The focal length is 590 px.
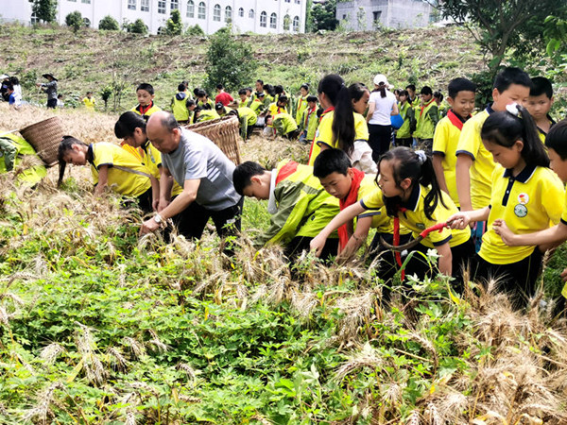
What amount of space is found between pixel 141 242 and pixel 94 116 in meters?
11.6

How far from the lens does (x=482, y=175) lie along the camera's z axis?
405 centimetres

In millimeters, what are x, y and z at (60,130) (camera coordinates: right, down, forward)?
(-2623, -964, 7008)

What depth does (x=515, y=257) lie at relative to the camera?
323cm

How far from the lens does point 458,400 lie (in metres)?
2.19

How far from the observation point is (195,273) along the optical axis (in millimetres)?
3867

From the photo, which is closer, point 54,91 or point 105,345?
point 105,345

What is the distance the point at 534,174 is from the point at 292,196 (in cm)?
158

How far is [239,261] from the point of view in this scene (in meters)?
3.84

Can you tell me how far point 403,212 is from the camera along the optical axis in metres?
3.45

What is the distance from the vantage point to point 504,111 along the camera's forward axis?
308 centimetres

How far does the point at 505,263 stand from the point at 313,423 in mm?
1523

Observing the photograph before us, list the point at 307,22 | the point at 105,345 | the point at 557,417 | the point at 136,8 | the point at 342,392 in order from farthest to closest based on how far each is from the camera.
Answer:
the point at 307,22
the point at 136,8
the point at 105,345
the point at 342,392
the point at 557,417

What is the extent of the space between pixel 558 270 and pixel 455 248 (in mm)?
1308

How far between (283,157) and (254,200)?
2.76 meters

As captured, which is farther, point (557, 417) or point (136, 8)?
point (136, 8)

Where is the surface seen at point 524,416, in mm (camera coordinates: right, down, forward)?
(854, 723, 2111)

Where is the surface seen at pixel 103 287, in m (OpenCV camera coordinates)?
(-1.09, 0.46, 3.60)

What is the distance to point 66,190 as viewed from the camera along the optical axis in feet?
21.1

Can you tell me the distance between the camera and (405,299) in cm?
331

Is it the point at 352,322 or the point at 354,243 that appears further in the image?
the point at 354,243

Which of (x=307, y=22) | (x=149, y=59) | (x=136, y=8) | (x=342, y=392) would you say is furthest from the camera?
(x=307, y=22)

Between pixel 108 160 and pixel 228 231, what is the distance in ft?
5.37
